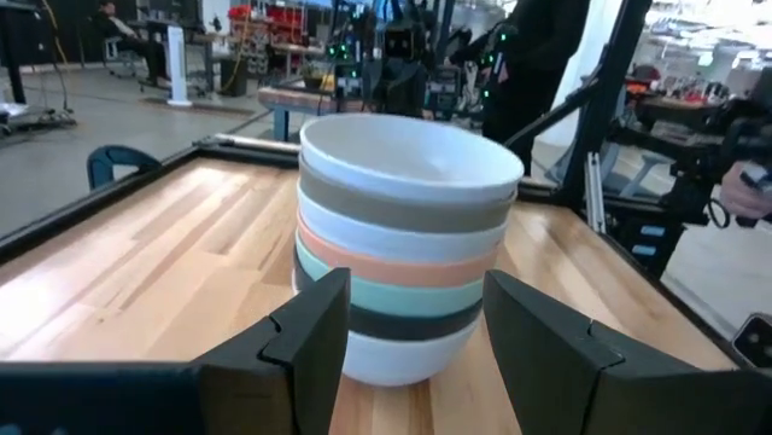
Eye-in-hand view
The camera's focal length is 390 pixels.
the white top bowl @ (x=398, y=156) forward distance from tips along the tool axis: 22.3cm.
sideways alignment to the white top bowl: 0.3cm to the left.
